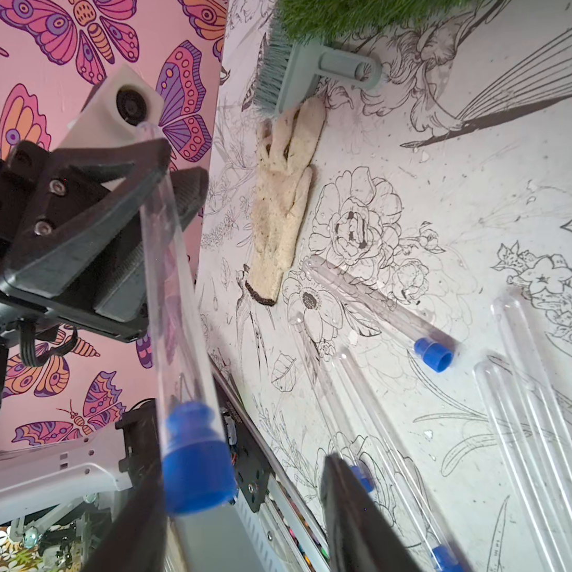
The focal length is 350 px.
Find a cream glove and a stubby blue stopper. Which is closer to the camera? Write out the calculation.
Cream glove: pixel (281, 171), depth ~ 38.6 cm
Stubby blue stopper: pixel (198, 472), depth ~ 7.5 cm
Depths: 7.5 < 38.6
Answer: stubby blue stopper
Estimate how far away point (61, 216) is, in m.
0.15
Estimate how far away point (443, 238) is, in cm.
23.3
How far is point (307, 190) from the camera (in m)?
0.34
